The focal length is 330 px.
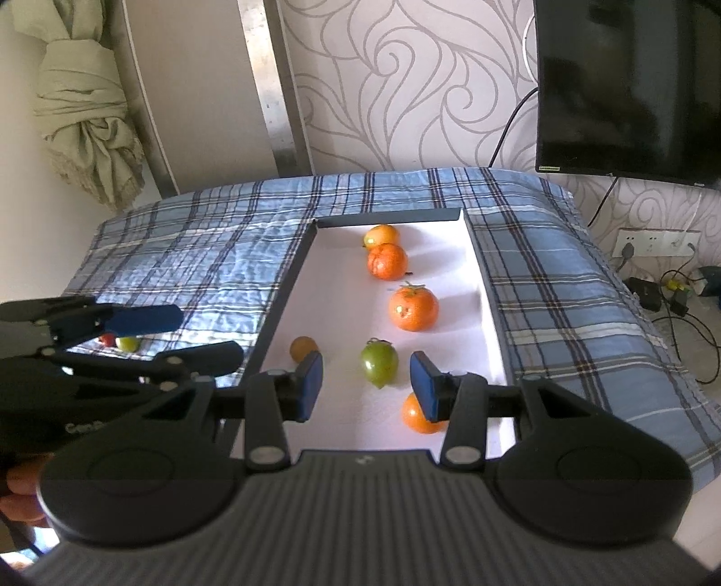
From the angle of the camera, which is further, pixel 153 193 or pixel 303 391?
pixel 153 193

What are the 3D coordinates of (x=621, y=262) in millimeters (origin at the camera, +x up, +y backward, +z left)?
(41, -703, -680)

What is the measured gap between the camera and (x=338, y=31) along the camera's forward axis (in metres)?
0.493

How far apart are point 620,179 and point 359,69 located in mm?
618

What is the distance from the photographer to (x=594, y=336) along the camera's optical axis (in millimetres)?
231

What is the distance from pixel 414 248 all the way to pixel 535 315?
5.88 inches

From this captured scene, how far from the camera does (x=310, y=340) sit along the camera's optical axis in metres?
0.254

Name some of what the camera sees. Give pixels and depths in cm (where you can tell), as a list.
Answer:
- small brown fruit [303, 347]
- yellow-orange fruit [381, 235]: 35.2 cm
- orange [415, 417]
- green fruit [379, 363]: 22.2 cm

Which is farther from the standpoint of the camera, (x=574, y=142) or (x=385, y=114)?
(x=385, y=114)

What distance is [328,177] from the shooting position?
532mm

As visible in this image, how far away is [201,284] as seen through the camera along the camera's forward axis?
14.95 inches

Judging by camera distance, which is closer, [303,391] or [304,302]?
[303,391]

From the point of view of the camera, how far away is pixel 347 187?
514 mm

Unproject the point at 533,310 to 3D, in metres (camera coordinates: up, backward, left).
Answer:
(-0.029, -0.272, -0.150)

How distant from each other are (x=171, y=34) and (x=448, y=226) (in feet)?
2.152

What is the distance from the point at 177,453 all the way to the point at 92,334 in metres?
0.160

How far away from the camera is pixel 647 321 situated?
262mm

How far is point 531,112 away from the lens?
1.769 ft
